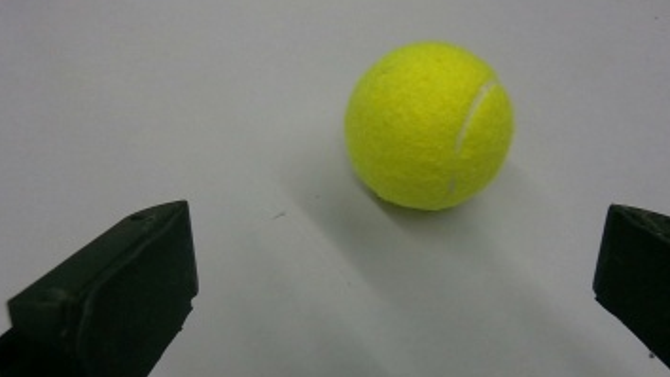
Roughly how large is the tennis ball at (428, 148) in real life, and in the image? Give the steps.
Real span ≈ 6.1 cm
Endpoints: (428, 42), (428, 209)
Span in pixels = 209 − 42 = 167 px
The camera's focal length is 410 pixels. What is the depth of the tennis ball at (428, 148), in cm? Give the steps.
Distance from the camera = focal length × real span ÷ span in pixels = 410 × 6.1 ÷ 167 = 15.0 cm
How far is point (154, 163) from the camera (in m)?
0.185
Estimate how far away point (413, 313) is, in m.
0.159
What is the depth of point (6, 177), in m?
0.173
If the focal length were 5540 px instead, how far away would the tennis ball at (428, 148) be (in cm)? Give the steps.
Distance from the camera = focal length × real span ÷ span in pixels = 5540 × 6.1 ÷ 167 = 202.4 cm
